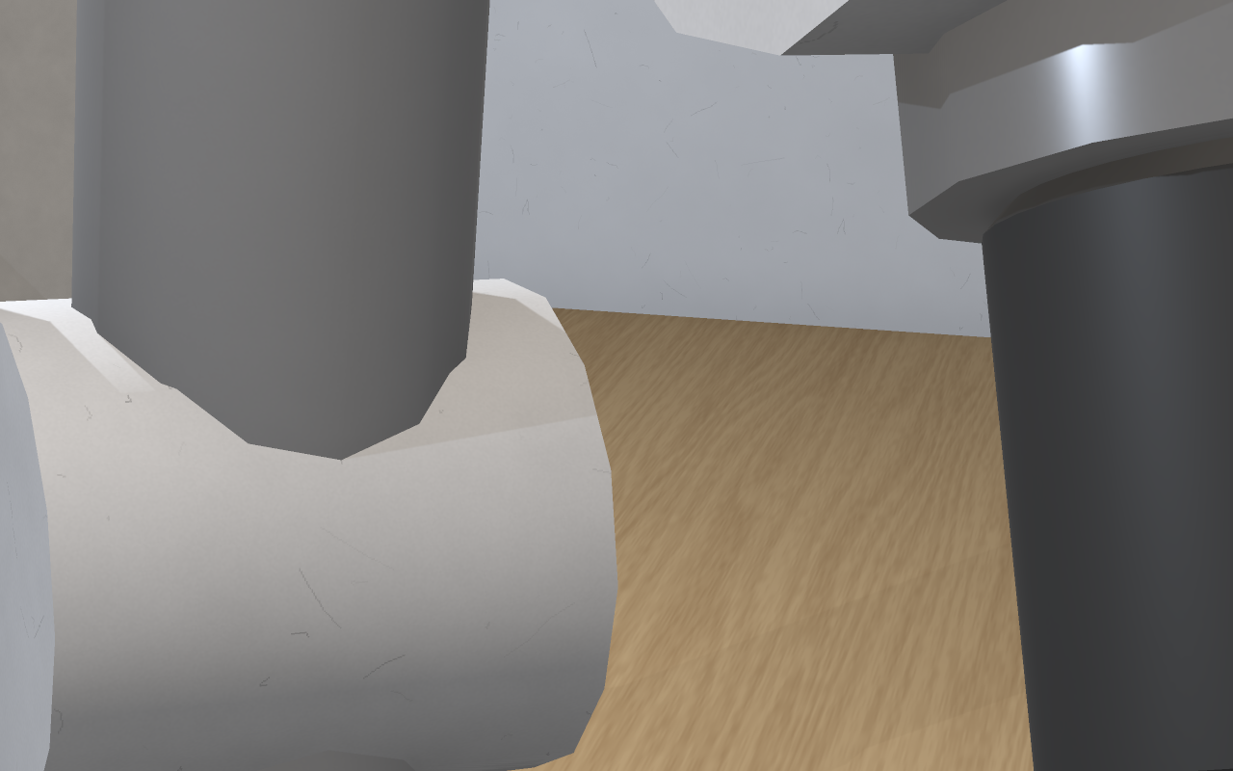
<question>Camera-to-spot at x=821, y=583 range (inches)? No need to be exact. Answer in a sentence.</question>
<answer>The camera sees the spot at x=821, y=583 at a depth of 49 in.</answer>
<question>Kindly provide the distance between the spot at x=228, y=226 and the spot at x=644, y=699. (in inches) No need to be exact. Answer in a sentence.</question>
<answer>The direct distance between the spot at x=228, y=226 and the spot at x=644, y=699 works out to 21 in.</answer>
<question>How much distance separates the camera from the spot at x=139, y=749 (inches)? No need to be exact. Answer in a sentence.</question>
<answer>The spot at x=139, y=749 has a depth from the camera of 23 in.</answer>
<question>How far off is the spot at x=192, y=217 from whoever took this picture (inches)? No need to be exact. Answer in a sentence.</question>
<answer>The depth of the spot at x=192, y=217 is 23 in.</answer>
<question>From the camera, how far is the spot at x=644, y=699 (inches)? No need to be exact. Answer in a sentence.</question>
<answer>The range from the camera to the spot at x=644, y=699 is 43 in.</answer>
<question>what is distance of the spot at x=228, y=226 to the camera
(in inches) No need to be exact. Answer in a sentence.</question>
<answer>Judging by eye, the spot at x=228, y=226 is 23 in from the camera.</answer>
